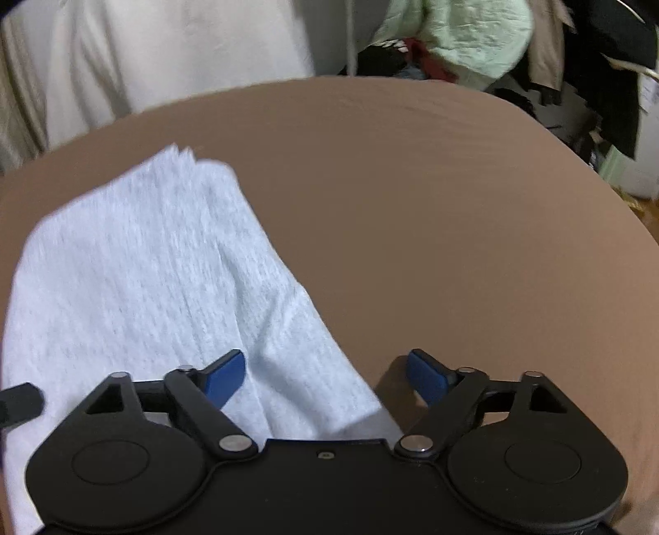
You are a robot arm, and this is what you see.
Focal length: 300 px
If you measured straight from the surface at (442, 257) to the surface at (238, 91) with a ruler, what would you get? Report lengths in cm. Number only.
50.6
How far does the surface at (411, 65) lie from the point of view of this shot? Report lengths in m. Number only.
0.772
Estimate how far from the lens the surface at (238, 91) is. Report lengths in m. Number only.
0.478
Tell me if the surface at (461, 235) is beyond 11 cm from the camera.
yep
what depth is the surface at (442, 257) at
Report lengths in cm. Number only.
20.9
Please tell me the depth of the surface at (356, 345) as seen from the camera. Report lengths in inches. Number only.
6.6
